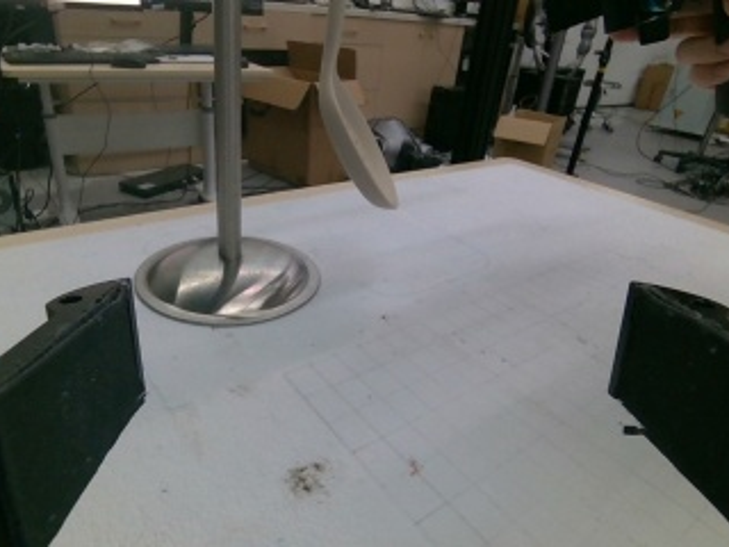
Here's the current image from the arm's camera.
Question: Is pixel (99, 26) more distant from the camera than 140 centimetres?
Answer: yes

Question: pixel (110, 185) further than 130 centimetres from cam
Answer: yes

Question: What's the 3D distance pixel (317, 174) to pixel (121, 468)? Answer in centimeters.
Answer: 230.8 centimetres

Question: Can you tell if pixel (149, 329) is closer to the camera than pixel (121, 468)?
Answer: no

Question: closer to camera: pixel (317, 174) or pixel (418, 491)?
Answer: pixel (418, 491)

